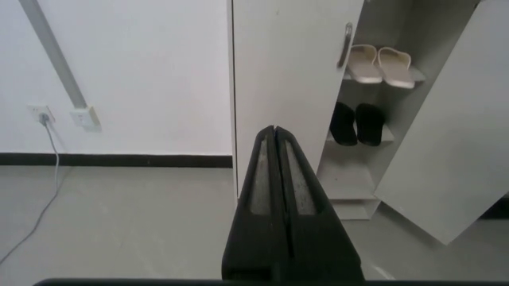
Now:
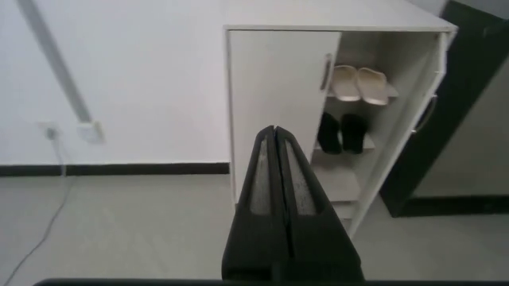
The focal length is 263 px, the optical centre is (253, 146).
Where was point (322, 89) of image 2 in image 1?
[339, 67]
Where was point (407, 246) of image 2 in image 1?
[426, 251]
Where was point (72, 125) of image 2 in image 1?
[66, 110]
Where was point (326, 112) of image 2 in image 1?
[340, 100]
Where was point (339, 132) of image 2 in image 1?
[355, 122]
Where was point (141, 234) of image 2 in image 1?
[137, 229]
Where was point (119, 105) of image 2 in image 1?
[116, 89]
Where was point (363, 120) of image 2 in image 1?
[380, 110]
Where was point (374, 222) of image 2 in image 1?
[389, 224]
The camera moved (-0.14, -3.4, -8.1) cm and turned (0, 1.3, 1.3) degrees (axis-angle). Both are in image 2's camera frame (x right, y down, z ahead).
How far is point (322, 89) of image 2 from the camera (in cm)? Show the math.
Match in image 1: (339, 67)
Lens distortion: small
Without the rotation = (339, 67) rotated by (0, -1.3, -1.3) degrees = (331, 66)
Parallax in y = 66 - 89 = -23 px
Pixels from centre = 66 - 146 = -80 px
Depth = (focal length × move down - pixels from centre × move ahead) / parallax = (263 × (-3.4) - (-80) × (-8.1)) / (-23) = (-894.2 - 648) / (-23) = -1542.2 / (-23) = 67.1 cm
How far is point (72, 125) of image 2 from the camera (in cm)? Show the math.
Match in image 1: (66, 110)
Lens distortion: small
Without the rotation = (66, 110) rotated by (0, -1.3, -1.3) degrees = (56, 114)
Parallax in x = 56 - 72 = -16 px
Pixels from centre = 56 - 253 = -197 px
Depth = (focal length × move right - pixels from centre × move ahead) / parallax = (263 × (-0.14) - (-197) × (-8.1)) / (-16) = (-36.82 - 1595.7) / (-16) = -1632.52 / (-16) = 102.0 cm
